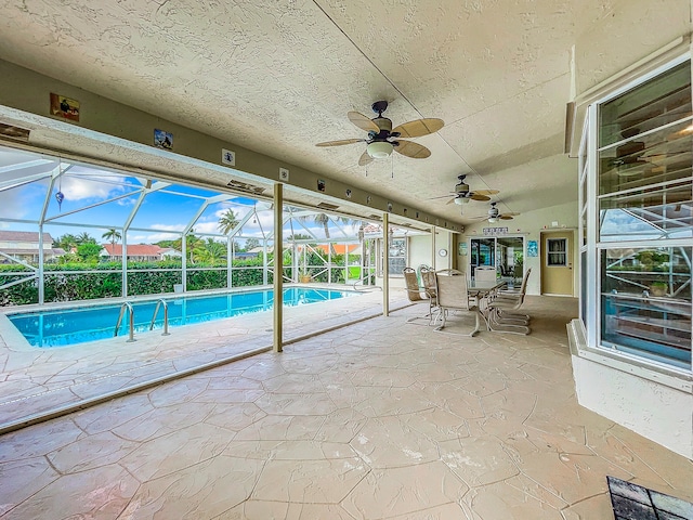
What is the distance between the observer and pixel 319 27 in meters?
1.78

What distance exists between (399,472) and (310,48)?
271cm

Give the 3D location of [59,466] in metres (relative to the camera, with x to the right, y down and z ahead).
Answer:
(-1.74, 1.25, 1.75)

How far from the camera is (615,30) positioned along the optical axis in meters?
1.85

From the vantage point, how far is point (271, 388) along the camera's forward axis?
110 inches

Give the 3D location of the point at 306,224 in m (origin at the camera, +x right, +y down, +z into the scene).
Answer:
(-1.95, -1.73, 14.29)

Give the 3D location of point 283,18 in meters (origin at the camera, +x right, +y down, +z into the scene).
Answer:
(-0.37, -1.40, 1.69)

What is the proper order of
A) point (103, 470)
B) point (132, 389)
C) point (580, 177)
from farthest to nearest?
point (580, 177) → point (132, 389) → point (103, 470)

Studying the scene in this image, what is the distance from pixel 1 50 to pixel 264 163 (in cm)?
220

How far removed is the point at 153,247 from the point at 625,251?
13.5 metres

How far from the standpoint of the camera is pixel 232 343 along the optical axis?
14.0ft

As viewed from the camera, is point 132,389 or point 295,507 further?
point 132,389

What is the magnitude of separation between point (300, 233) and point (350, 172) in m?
9.84

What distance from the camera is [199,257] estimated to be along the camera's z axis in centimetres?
1180

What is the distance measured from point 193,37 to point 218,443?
102 inches

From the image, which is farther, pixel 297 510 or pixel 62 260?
pixel 62 260

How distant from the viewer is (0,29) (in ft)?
5.31

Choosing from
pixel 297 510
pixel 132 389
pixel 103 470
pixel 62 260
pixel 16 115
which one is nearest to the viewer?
pixel 297 510

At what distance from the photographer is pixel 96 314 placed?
24.2 ft

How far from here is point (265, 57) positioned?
1.99 metres

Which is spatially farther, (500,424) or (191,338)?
(191,338)

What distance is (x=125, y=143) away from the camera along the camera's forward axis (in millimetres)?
2521

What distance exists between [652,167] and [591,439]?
6.44ft
